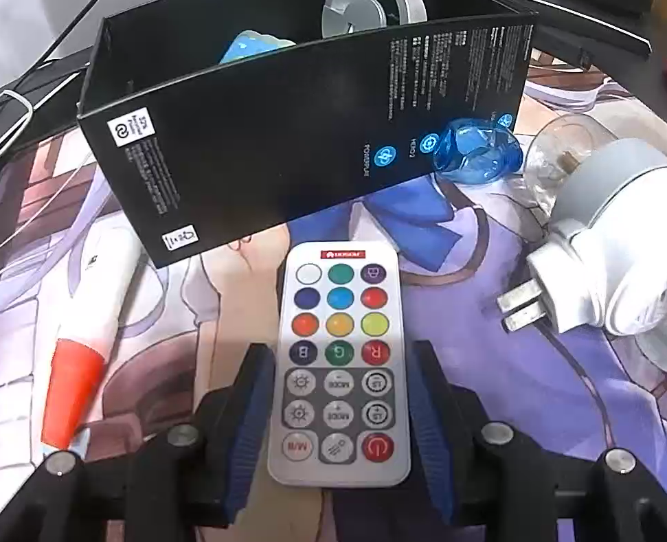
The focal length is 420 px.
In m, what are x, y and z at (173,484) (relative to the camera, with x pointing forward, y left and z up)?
(0.065, 0.029, -0.039)

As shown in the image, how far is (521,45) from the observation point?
14.5cm

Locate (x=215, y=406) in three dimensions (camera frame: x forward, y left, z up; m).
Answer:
(0.093, 0.028, -0.032)

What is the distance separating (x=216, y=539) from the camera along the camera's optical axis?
101 mm

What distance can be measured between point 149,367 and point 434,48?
15.1 cm

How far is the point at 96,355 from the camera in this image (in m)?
0.12

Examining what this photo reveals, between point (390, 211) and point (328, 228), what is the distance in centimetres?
2.7

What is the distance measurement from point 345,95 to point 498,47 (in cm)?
6.8

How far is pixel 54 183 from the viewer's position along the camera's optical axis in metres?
0.20

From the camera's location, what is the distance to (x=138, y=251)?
151 mm

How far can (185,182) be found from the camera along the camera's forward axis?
0.14 meters

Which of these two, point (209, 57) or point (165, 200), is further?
point (209, 57)

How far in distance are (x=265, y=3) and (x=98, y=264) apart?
164 mm

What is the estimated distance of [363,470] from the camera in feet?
0.36

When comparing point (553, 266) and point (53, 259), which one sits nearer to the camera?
point (553, 266)

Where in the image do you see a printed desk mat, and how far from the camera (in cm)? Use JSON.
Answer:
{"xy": [652, 442], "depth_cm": 10.4}

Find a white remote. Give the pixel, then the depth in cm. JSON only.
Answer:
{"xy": [341, 358], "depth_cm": 12.8}

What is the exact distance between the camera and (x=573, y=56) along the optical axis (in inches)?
9.77

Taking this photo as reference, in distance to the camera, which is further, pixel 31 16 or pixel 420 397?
pixel 31 16
